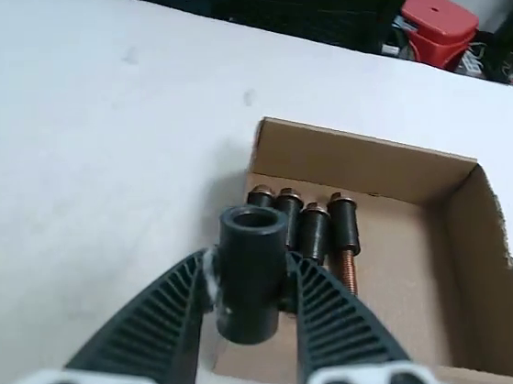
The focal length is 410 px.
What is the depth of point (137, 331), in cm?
9.3
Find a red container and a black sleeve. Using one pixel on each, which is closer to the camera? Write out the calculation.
Red container: at (439, 24), depth ≈ 132.0 cm
Black sleeve: at (250, 290), depth ≈ 12.0 cm
Compare the depths: 12.0 < 132.0
Closer to the camera: black sleeve
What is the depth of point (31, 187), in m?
0.272
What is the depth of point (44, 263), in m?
0.239
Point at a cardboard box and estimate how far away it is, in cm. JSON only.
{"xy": [464, 188], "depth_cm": 29.9}
